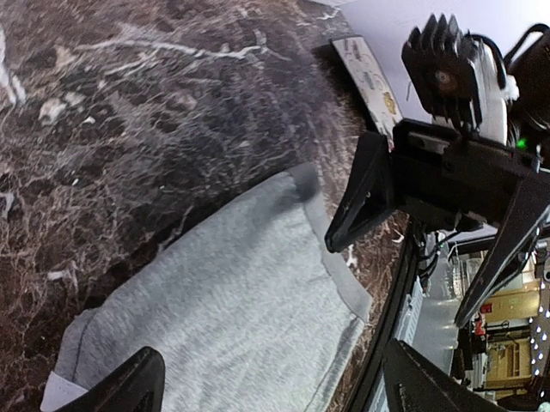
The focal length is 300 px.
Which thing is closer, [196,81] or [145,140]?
[145,140]

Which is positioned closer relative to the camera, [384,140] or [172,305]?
[172,305]

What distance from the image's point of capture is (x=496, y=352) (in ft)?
11.33

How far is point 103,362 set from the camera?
0.334 ft

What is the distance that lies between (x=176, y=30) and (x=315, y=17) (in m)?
0.31

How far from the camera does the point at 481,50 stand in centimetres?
9.0

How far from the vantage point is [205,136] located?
192 millimetres

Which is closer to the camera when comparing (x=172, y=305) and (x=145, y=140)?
(x=172, y=305)

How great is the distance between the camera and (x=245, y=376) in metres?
0.16

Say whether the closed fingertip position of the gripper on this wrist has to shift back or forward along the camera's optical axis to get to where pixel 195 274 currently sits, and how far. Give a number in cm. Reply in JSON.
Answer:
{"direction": "forward", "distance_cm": 5.7}

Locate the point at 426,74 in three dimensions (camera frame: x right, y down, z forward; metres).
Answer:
(0.072, -0.061, 0.111)

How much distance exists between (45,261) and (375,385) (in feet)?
1.16

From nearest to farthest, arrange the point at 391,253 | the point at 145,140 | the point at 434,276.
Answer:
1. the point at 145,140
2. the point at 391,253
3. the point at 434,276

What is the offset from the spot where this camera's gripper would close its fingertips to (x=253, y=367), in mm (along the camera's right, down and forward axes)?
(-12, 47, 75)

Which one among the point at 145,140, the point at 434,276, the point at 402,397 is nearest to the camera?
the point at 402,397

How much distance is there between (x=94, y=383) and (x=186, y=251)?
80 mm

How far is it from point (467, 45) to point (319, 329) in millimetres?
222

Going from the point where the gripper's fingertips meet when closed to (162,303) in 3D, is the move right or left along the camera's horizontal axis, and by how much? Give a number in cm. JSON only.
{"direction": "left", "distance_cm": 5.3}

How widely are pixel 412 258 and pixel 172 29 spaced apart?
18.81 inches

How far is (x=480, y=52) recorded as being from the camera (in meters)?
0.09

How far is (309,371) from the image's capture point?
0.683 ft

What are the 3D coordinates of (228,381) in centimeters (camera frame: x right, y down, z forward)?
(-2.3, 10.1, 14.9)

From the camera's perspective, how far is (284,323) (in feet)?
0.65

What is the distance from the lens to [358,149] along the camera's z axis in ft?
0.60

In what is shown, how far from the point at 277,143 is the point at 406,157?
0.357ft

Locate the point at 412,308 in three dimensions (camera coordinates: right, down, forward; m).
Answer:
(0.226, 0.159, 0.406)

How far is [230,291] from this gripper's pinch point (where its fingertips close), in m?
0.08
